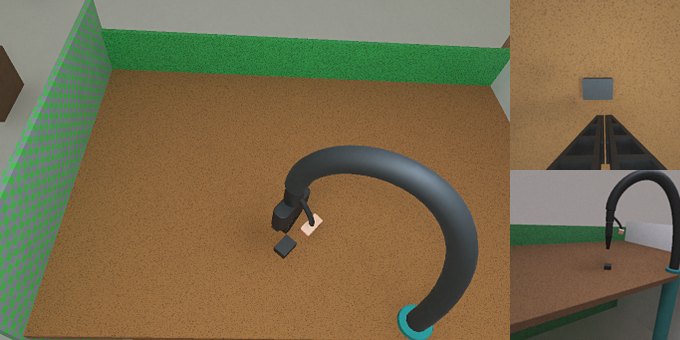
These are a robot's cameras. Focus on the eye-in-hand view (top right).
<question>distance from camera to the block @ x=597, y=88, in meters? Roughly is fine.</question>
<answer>around 0.19 meters</answer>
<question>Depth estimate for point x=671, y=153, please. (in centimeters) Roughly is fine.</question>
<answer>around 23 centimeters</answer>
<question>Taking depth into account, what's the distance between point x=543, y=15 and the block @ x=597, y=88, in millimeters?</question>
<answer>around 163 millimeters</answer>
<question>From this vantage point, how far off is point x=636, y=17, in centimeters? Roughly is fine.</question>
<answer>around 18 centimeters</answer>
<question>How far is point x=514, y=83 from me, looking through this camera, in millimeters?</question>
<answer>around 216 millimeters</answer>
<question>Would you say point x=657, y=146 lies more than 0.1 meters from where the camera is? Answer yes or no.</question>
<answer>yes</answer>
